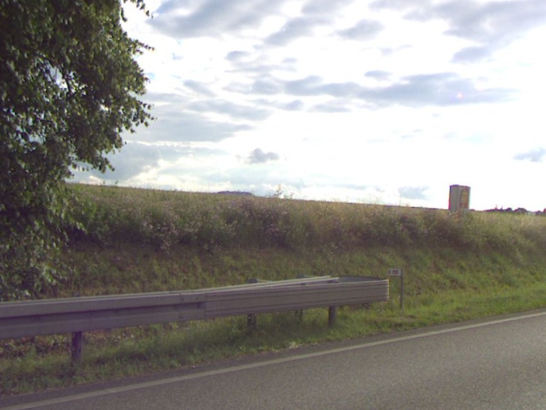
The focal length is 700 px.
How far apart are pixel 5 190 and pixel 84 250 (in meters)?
2.99

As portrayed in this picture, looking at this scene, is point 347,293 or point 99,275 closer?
point 347,293

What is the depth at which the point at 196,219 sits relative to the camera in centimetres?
1395

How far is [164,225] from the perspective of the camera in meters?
13.6

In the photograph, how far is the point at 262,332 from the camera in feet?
31.0

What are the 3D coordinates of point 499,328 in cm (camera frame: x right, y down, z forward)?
(321, 172, 1065)

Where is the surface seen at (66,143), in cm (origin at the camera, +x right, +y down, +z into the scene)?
(-309, -88, 1019)

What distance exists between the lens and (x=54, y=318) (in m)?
6.64

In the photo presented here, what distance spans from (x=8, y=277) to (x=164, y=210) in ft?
14.7

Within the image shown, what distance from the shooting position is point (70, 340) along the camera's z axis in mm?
9371

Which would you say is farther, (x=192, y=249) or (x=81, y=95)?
(x=192, y=249)

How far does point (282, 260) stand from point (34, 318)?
8951 mm

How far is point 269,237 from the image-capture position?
15628 mm

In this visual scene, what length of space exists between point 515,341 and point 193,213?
23.6 feet

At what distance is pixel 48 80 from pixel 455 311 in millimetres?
7640

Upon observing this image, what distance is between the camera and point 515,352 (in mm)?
8703

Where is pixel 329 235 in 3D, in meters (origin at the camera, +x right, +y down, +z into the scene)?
(1.29, 0.68, 17.02)

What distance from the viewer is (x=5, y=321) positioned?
626cm

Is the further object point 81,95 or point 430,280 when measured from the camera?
point 430,280

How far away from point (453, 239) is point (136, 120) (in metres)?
13.2

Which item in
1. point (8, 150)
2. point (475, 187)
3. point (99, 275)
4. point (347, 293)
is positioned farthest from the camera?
point (475, 187)

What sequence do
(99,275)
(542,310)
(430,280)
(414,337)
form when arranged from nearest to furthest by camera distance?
(414,337) → (99,275) → (542,310) → (430,280)

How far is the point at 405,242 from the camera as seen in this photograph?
19.4 m
